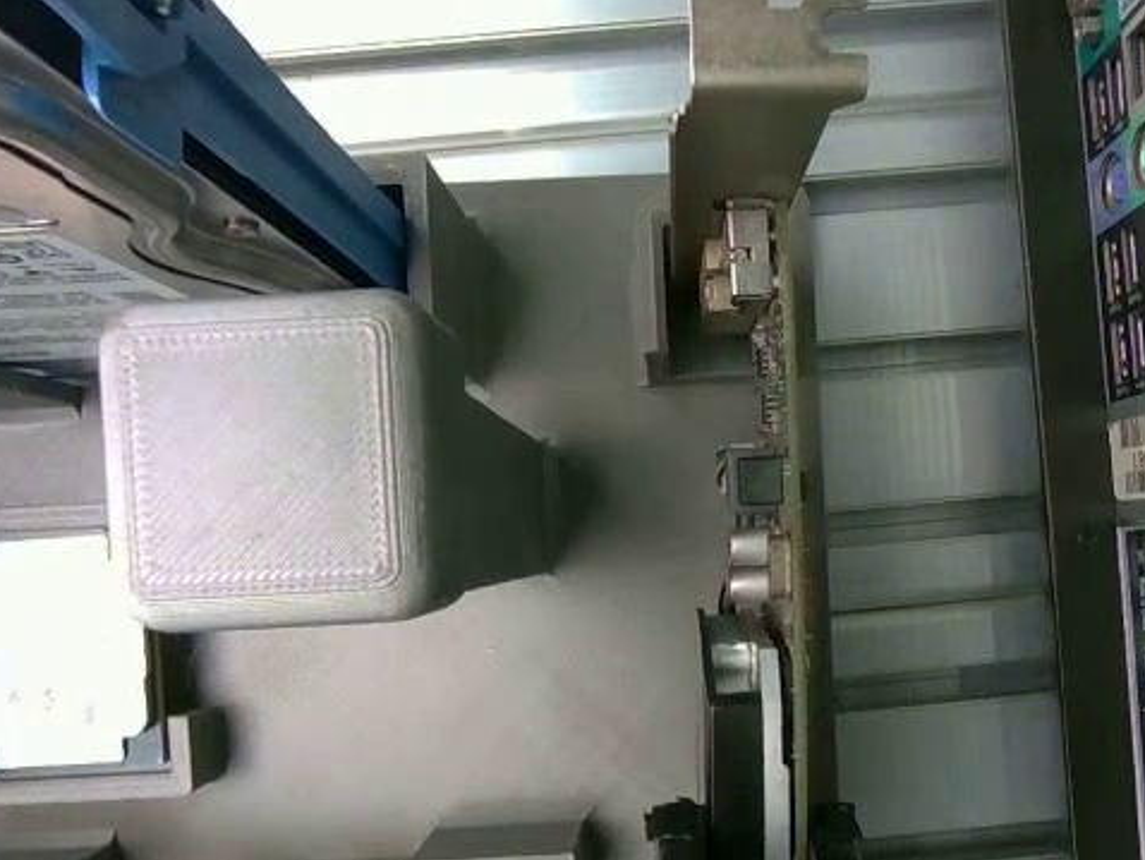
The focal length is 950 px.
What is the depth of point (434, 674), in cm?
22.2
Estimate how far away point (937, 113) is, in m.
0.225
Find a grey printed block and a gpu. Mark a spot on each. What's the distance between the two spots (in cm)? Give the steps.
Grey printed block: pixel (259, 453), depth: about 7.9 cm
Gpu: pixel (779, 561), depth: about 15.2 cm
Offset in the image plane: about 5.0 cm
Depth offset = 15.2 - 7.9 = 7.3 cm
Straight-line distance = sqrt(offset in the image plane^2 + depth offset^2) = sqrt(5.0^2 + 7.3^2) = 8.8 cm
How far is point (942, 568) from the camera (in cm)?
22.8
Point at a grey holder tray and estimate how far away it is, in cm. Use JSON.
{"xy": [549, 679], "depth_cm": 22.3}
